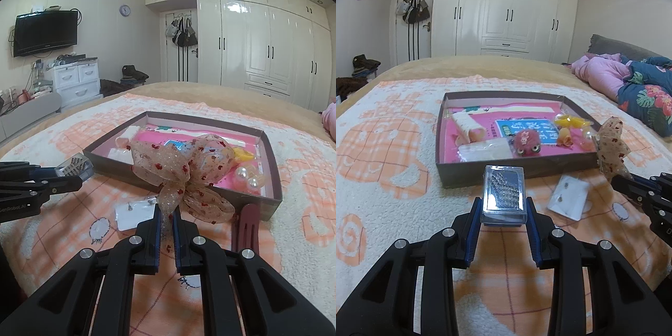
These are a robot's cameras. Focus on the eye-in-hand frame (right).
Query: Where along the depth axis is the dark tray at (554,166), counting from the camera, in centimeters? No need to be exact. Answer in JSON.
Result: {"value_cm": 20}
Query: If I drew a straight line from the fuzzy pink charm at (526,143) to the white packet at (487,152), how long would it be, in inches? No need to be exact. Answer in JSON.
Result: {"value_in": 2}
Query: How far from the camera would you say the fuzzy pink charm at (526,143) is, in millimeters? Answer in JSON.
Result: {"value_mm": 222}
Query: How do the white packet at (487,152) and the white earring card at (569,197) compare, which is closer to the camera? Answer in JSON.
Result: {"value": "white earring card"}
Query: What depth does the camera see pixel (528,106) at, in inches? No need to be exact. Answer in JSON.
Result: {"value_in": 14}
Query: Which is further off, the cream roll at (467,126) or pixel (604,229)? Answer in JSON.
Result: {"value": "cream roll at (467,126)"}
